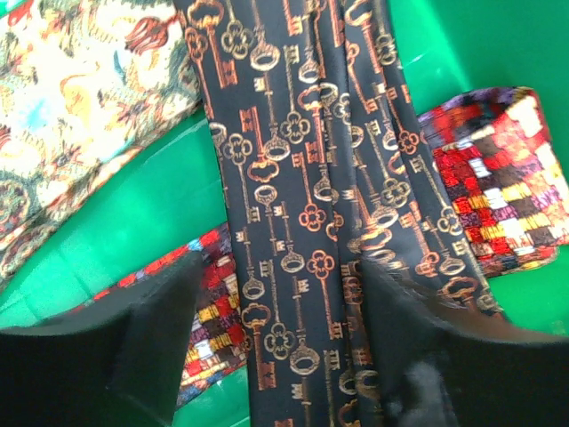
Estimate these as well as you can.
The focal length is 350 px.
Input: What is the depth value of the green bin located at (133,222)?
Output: 6.2 inches.
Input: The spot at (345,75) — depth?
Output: 4.8 inches.
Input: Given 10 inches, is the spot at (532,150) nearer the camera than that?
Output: Yes.
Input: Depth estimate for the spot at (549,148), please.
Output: 4.8 inches.
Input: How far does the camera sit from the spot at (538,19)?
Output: 4.3 inches.
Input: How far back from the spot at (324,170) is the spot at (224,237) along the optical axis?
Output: 1.0 inches.
